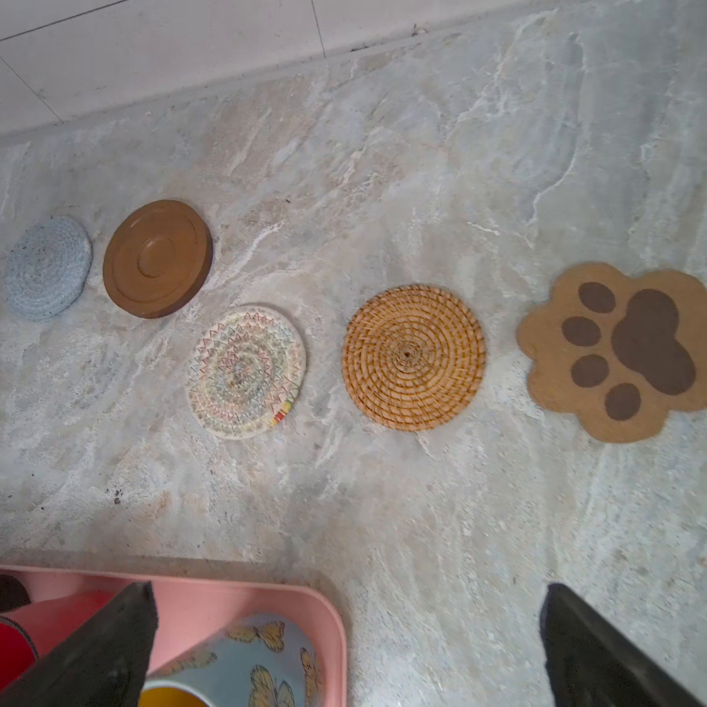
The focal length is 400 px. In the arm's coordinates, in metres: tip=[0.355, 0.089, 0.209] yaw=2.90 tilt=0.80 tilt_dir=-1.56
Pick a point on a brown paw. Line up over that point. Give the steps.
Brown paw: pixel (627, 352)
Going straight down, the gripper lands at: (401, 544)
Offset right in the image ~ 0.157 m
Offset up in the image ~ 0.116 m
Image right, in the arm's axes = (cos(yaw), sin(yaw)) = (cos(2.90), sin(2.90)) = (-0.971, 0.239)
Image up, in the arm's axes = (-sin(yaw), cos(yaw)) = (-0.239, -0.971)
Move = offset right * image right + offset up * image up = 0.157 * (-0.971, 0.239) + 0.116 * (-0.239, -0.971) = (-0.180, -0.075) m
New position = tip + move = (0.355, 0.089) + (-0.180, -0.075) = (0.175, 0.014) m
Length of the move = sqrt((-0.180)**2 + (-0.075)**2) = 0.195 m
Lined up before the move (within 0.02 m)? 0.195 >= 0.02, so no
